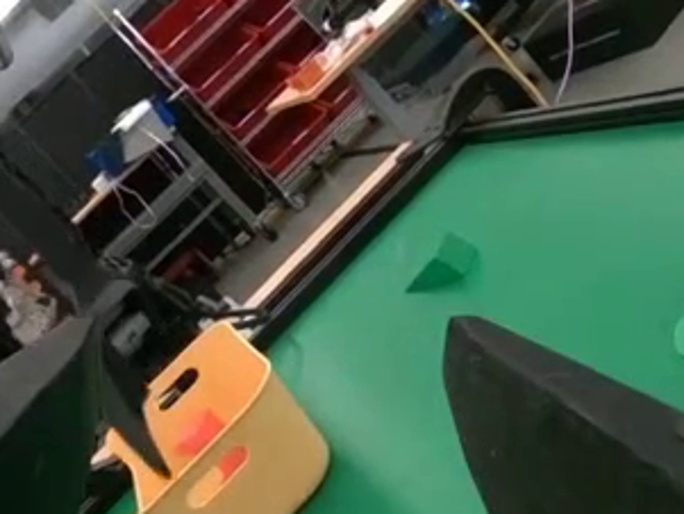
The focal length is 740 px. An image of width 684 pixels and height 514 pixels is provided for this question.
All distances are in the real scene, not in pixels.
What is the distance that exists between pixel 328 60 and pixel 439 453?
222.4 centimetres

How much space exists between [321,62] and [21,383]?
8.504ft

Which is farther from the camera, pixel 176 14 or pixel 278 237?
pixel 278 237

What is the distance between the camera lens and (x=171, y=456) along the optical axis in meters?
0.60

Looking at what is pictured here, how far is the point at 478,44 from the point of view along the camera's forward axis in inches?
121.20

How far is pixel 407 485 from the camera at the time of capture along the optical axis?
429mm

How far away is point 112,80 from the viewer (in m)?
3.70

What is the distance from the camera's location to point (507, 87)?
2.556 feet

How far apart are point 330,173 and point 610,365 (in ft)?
11.80

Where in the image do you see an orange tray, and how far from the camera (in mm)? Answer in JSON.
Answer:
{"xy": [230, 456], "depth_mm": 485}

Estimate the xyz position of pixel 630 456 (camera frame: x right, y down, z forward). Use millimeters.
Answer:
(25, 18, 74)

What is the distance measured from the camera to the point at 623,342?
0.41 m

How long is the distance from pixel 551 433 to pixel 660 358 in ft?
1.05

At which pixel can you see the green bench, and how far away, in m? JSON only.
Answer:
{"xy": [560, 239], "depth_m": 0.519}

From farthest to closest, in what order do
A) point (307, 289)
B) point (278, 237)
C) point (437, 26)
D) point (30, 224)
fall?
point (278, 237)
point (437, 26)
point (307, 289)
point (30, 224)

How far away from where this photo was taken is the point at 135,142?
143.25 inches

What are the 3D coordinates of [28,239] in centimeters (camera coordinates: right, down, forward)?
(-28.7, -1.5, 63.9)

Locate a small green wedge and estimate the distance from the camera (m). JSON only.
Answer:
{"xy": [446, 264], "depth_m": 0.566}

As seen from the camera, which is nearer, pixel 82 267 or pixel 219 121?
pixel 82 267

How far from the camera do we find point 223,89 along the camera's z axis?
140.61 inches
